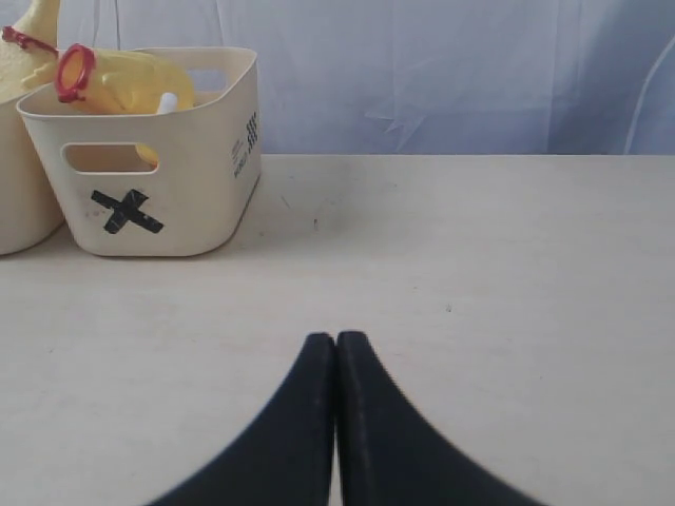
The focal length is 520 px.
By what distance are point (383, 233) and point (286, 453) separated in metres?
0.445

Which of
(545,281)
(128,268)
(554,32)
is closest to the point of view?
(545,281)

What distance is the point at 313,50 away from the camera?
73.3 centimetres

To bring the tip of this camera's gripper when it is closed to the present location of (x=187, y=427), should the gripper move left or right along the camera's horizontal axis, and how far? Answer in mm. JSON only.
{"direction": "left", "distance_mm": 92}

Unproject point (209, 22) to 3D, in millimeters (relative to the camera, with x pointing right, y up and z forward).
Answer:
(-179, 294, 740)

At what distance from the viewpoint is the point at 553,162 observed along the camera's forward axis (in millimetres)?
634

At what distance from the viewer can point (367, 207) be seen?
55.9cm

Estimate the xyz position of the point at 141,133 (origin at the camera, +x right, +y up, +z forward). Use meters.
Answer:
(-0.151, 0.076, 0.408)

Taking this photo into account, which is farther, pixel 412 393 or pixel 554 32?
pixel 554 32

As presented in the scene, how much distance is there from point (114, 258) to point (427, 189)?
33.5 centimetres

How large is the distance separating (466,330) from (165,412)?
0.713ft

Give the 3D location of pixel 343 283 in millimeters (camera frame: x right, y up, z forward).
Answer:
(6, -45, 445)

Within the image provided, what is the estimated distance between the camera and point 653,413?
12.57 inches

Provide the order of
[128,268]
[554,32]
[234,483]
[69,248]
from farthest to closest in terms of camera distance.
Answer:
[554,32]
[69,248]
[128,268]
[234,483]

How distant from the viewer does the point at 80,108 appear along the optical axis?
0.463 meters

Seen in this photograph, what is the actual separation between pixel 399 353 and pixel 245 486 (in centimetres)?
31.9

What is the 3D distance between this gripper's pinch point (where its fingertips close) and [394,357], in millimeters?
257

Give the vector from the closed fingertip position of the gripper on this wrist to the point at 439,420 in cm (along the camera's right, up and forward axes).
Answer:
(6.4, -8.4, 20.1)

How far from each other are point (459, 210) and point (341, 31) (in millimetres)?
325

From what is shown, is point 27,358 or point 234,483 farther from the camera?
point 27,358

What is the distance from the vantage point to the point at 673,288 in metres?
0.422

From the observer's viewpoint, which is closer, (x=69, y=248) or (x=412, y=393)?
(x=412, y=393)

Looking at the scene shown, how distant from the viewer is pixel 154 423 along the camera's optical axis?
1.079 ft

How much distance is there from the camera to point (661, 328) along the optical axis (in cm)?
38.3

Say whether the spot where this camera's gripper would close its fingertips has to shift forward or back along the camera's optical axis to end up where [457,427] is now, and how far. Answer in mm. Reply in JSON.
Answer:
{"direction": "forward", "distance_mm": 196}

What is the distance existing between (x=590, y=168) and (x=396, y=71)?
11.22 inches

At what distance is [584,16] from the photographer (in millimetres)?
665
